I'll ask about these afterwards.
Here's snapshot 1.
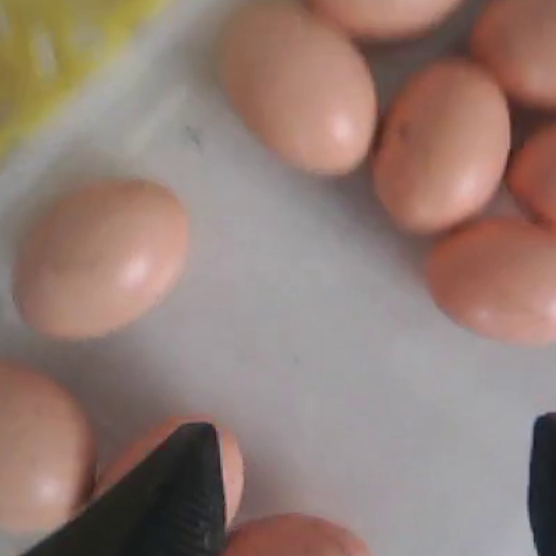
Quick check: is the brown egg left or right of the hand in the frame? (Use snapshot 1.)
left
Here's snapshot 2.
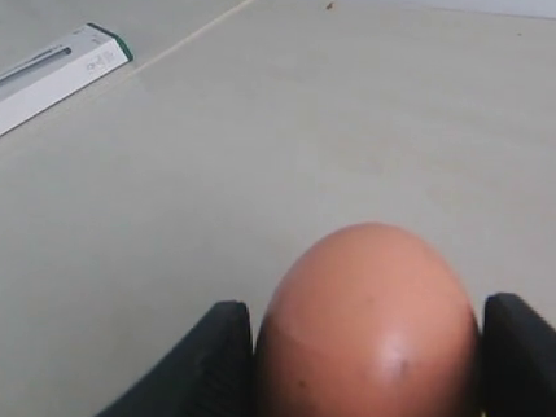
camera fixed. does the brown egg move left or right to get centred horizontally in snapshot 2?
left
